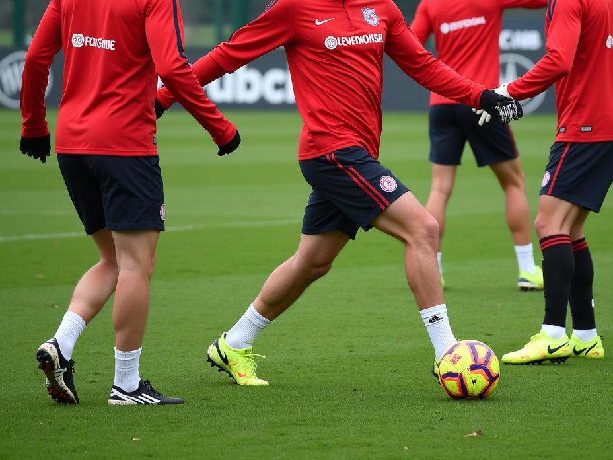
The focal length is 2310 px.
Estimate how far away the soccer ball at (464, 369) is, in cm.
1037.5
